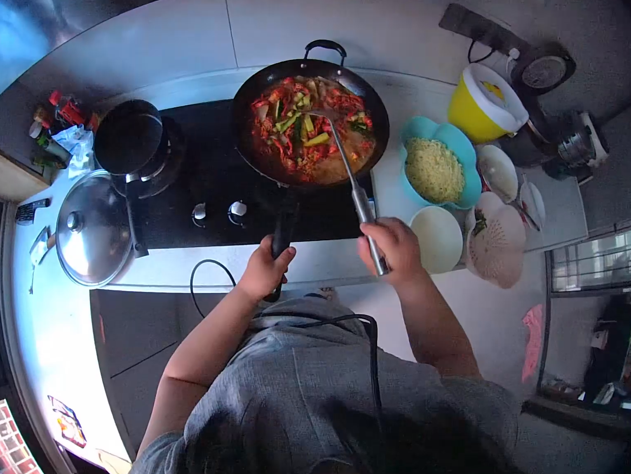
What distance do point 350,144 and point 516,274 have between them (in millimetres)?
582

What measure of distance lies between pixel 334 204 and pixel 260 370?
1.021 ft

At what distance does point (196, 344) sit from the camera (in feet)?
1.091

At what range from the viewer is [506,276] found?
0.548 metres

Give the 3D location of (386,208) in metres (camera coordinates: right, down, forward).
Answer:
(0.164, -0.064, 0.571)

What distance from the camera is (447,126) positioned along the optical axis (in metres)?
0.624

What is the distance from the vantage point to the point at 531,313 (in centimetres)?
139.1

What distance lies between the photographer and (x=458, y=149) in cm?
60.6

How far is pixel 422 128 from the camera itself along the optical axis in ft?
2.015

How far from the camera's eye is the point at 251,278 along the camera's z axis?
1.270ft

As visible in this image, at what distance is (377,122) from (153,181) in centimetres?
54.0

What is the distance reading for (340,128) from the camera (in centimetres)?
50.5

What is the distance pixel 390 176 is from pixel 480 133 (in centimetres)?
32.7

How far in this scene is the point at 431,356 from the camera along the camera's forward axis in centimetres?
37.5

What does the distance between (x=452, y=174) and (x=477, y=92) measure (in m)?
0.241

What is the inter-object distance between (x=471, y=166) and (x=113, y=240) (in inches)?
37.60

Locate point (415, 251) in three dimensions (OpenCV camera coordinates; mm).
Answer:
(138, 21, 334)

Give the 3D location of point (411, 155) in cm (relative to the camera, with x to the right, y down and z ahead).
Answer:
(25.6, -21.3, 61.8)
